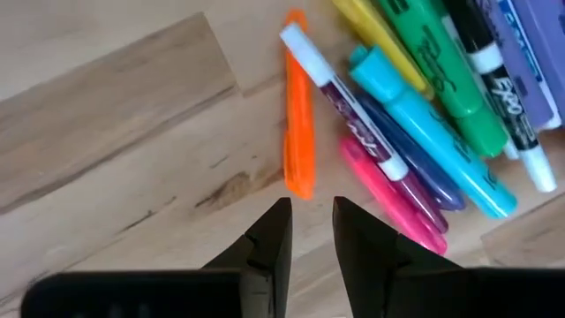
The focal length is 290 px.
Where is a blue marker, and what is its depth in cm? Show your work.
Location: (373, 73)
Edges: (419, 144), (444, 121)
Span in pixels = sqrt((444 - 419)**2 + (144 - 121)**2) = 34 px
Physical span ~ 1.7 cm
Distance from the camera = focal length * physical span / span in pixels = 290 * 1.7 / 34 = 14.5 cm
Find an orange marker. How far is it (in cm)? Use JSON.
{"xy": [298, 136], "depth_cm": 14.0}
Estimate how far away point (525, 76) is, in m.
0.144
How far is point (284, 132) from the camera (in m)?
0.147
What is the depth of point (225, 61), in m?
0.137
